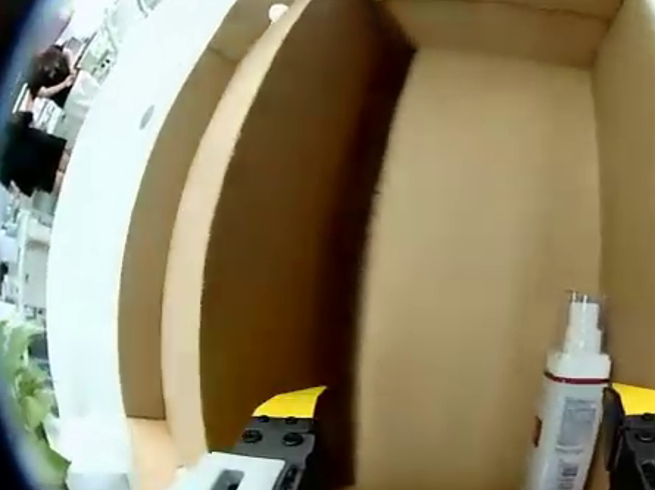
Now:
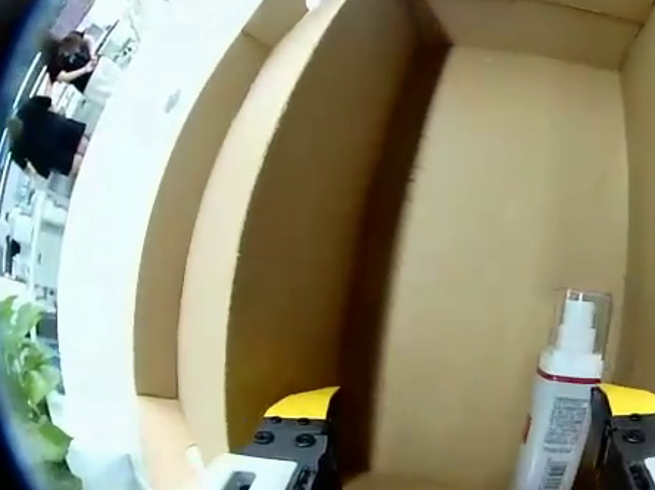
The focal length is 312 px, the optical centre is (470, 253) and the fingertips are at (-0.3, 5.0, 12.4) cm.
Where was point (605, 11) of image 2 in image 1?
[572, 8]
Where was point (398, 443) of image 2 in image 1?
[383, 451]
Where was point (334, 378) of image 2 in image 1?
[317, 381]
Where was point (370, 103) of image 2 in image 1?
[333, 114]
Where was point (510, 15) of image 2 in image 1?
[475, 17]
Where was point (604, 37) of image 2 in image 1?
[572, 35]
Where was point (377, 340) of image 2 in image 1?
[355, 347]
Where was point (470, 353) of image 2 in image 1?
[452, 358]
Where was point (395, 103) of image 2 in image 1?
[360, 112]
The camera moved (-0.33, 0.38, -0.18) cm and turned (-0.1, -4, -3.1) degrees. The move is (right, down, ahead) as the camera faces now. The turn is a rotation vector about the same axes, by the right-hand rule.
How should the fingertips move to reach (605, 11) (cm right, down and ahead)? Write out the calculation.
Match in image 1: (572, 8)
Lens distortion: too large to triangulate
Estimated depth ≈ 13.0 cm
Right of the camera ≈ 8.1 cm
Down from the camera ≈ -14.4 cm
From the fingertips = (right, down, depth) - fingertips = (8.1, -14.4, 13.0) - (-0.3, 5.0, 12.4) = (8.4, -19.4, 0.6) cm
Would closing now pinch that exact spot? no
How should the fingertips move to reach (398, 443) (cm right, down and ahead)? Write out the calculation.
Match in image 1: (383, 451)
Lens distortion: too large to triangulate
Estimated depth ≈ 14.8 cm
Right of the camera ≈ -4.0 cm
Down from the camera ≈ 10.7 cm
From the fingertips = (right, down, depth) - fingertips = (-4.0, 10.7, 14.8) - (-0.3, 5.0, 12.4) = (-3.7, 5.7, 2.4) cm
Would closing now pinch that exact spot? no
